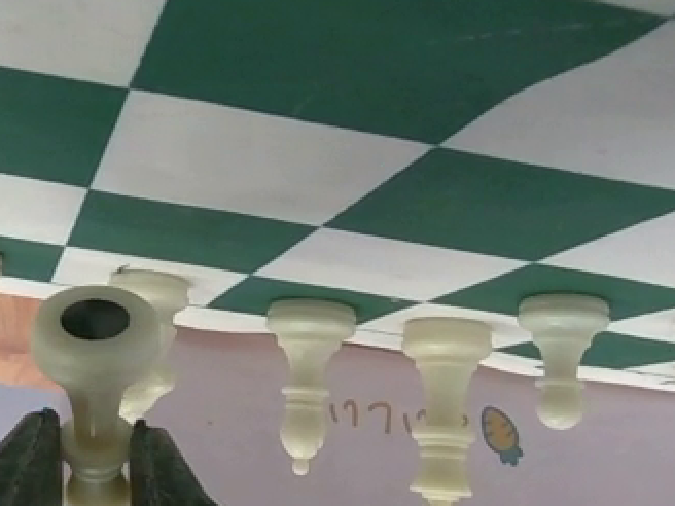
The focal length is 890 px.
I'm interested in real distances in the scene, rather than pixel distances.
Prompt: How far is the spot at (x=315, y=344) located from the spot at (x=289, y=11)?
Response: about 124 mm

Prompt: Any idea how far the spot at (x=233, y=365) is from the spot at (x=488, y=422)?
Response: about 75 mm

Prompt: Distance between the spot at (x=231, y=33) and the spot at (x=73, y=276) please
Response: about 117 mm

